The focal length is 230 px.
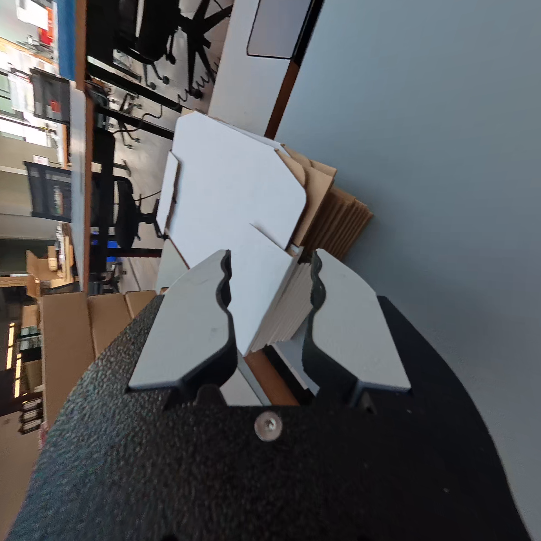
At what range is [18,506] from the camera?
3.786 m

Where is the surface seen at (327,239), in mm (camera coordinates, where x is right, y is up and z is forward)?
(42, 23, 169)

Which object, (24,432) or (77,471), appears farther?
(24,432)

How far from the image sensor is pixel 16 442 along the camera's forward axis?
4.320m

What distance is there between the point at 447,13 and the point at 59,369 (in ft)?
1.430

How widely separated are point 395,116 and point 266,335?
0.200m

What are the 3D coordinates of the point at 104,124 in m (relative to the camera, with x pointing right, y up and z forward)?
(-2.122, 1.873, 2.909)

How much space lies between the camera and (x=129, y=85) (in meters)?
1.318

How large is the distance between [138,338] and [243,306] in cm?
12.1

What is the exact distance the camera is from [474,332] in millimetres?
140

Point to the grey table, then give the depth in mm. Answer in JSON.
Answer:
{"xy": [424, 146], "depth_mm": 156}

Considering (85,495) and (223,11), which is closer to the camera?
(85,495)

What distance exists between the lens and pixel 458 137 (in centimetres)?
14.3

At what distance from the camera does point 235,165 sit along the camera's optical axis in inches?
7.77

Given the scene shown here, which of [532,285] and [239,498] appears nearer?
[239,498]

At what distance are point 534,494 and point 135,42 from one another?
2.398 m

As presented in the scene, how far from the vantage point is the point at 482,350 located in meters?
0.138

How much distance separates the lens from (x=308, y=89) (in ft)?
0.731
